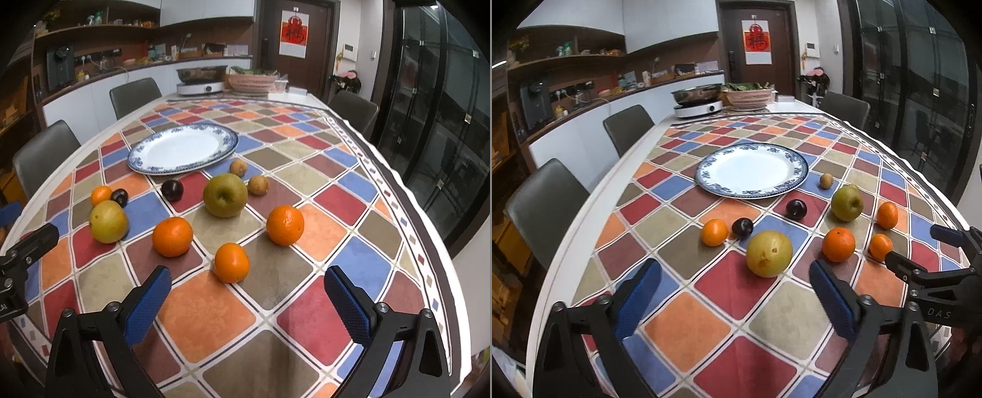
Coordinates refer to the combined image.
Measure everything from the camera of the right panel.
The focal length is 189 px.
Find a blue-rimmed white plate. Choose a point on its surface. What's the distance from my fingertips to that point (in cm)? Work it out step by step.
Where the fingertips would meet: pixel (734, 257), depth ≈ 13.1 cm
Blue-rimmed white plate: pixel (706, 181), depth ≈ 33.3 cm
Forward = object depth − fingertip depth = 33.3 − 13.1 = 20.2 cm
Right of the fingertips ≈ -5.0 cm
Down from the fingertips ≈ -8.4 cm
Total distance = √(forward² + right² + down²) = √(20.2² + (-5.0)² + (-8.4)²) = 22.4 cm
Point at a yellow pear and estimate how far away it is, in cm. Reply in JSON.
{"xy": [769, 253], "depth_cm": 16.6}
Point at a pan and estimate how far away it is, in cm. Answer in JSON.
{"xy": [698, 94], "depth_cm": 74.2}
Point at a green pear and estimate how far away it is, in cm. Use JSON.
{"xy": [847, 202], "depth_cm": 21.8}
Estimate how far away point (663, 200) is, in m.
0.32
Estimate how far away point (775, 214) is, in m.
0.27
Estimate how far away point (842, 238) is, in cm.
18.1
